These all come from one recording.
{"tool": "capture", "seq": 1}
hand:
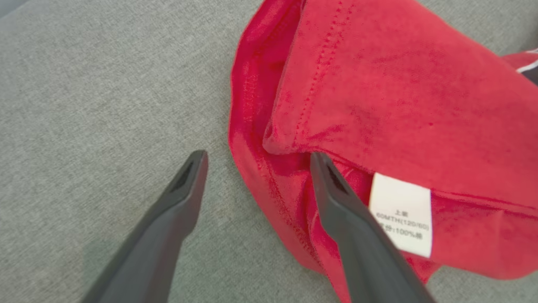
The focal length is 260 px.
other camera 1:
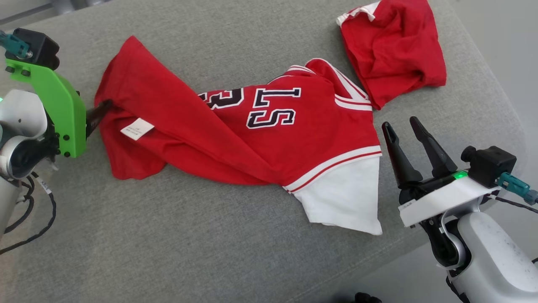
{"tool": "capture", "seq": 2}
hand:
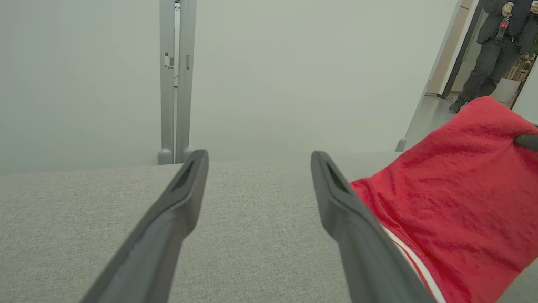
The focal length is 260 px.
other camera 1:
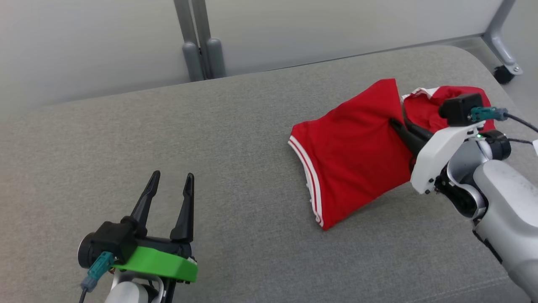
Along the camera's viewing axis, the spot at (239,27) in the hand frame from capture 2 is 66.2 cm out.
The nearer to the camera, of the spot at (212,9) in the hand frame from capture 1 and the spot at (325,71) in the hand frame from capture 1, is the spot at (325,71) in the hand frame from capture 1.
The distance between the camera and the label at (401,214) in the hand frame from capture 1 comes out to 11.6 cm.
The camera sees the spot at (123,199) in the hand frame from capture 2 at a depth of 31.2 cm.
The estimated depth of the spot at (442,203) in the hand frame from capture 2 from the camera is 29.0 cm.
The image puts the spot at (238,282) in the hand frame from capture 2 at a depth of 23.8 cm.
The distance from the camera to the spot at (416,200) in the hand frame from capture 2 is 30.6 cm.
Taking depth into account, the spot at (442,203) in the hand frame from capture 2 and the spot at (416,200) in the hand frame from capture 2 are 2.5 cm apart.
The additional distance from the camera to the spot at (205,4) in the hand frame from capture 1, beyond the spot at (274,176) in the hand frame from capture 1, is 3.0 cm.
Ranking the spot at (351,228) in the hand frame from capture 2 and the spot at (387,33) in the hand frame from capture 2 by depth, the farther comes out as the spot at (387,33) in the hand frame from capture 2.
